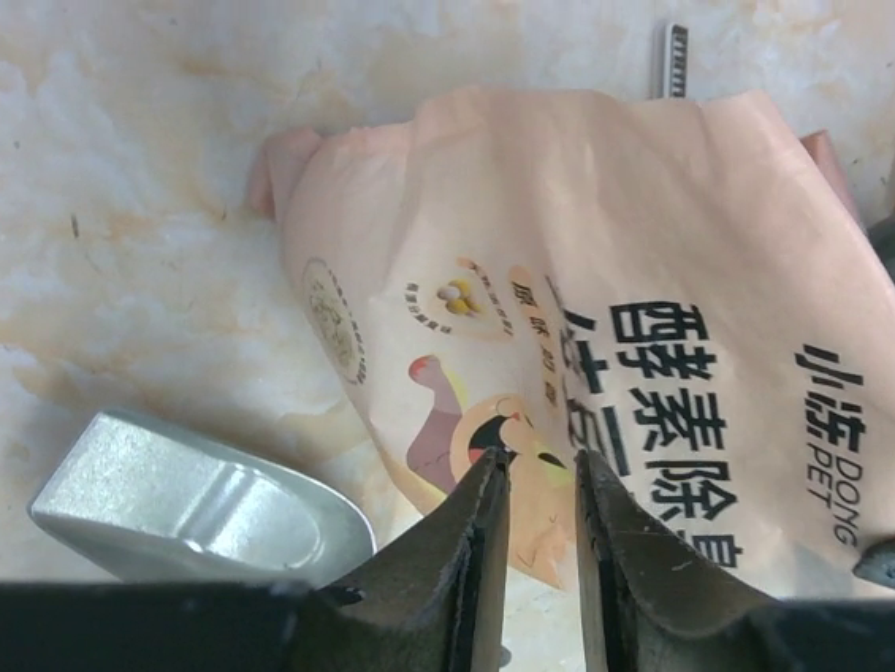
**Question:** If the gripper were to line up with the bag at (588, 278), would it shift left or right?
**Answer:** Right

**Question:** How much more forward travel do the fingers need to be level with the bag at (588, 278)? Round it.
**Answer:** About 5 centimeters

